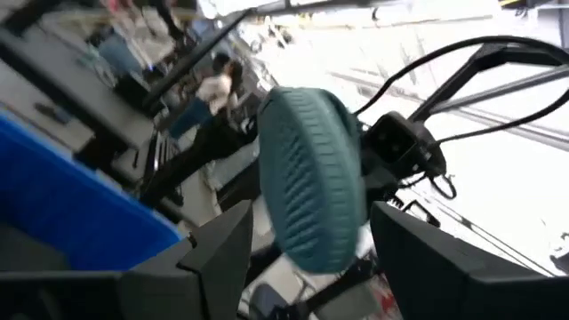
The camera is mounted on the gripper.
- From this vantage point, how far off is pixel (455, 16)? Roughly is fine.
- ~2.27 meters.
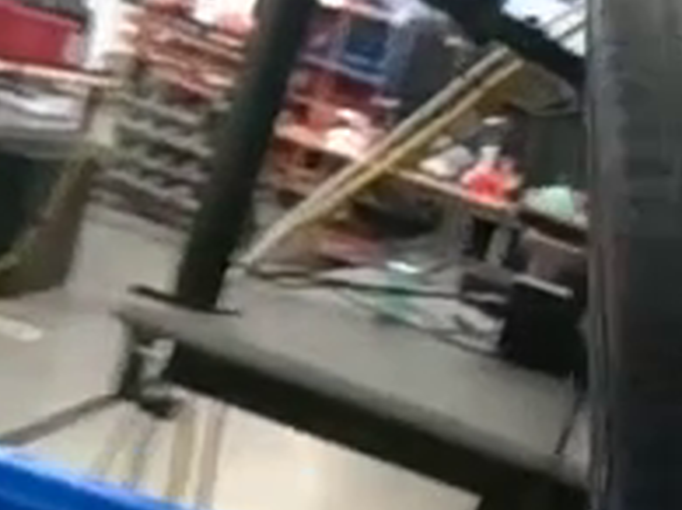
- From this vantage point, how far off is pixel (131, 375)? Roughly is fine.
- ~1.09 meters.
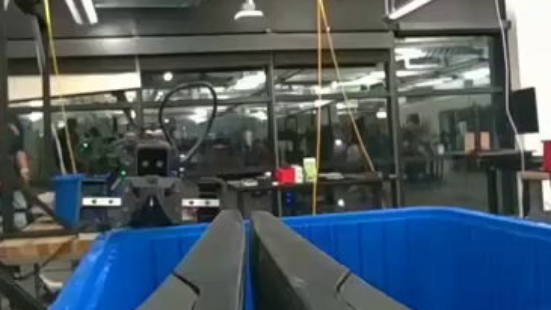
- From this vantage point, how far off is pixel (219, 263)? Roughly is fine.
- ~0.08 meters.
